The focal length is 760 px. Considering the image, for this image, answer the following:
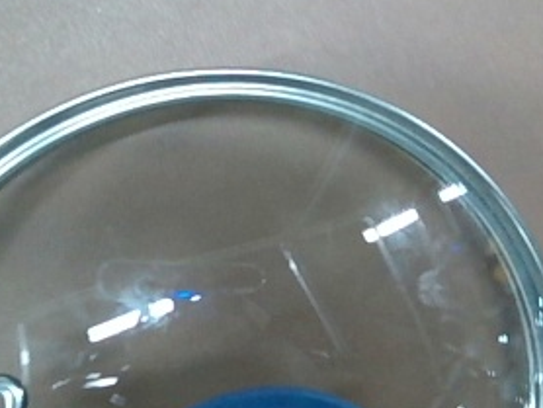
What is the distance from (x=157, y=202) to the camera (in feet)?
0.616

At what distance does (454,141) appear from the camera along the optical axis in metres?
0.199

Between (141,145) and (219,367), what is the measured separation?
2.32 inches

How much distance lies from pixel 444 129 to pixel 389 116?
0.065 ft

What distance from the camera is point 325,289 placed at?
192 millimetres

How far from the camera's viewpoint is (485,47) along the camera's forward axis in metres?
0.197

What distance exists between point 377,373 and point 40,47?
11.9 cm

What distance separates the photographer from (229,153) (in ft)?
0.614

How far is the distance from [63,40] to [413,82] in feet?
0.294

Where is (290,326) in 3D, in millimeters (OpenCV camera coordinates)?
(5, 31, 193)

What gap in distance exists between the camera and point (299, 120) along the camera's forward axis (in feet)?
0.613

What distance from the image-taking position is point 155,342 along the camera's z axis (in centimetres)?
19.2

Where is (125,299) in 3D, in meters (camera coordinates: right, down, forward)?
(-0.035, 0.023, 0.191)

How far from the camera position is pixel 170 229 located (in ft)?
0.620

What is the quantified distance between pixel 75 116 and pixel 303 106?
56 mm

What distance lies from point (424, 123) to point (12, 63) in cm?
10.4

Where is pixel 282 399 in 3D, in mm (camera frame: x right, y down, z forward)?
(2, 35, 137)

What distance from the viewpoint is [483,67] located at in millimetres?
197
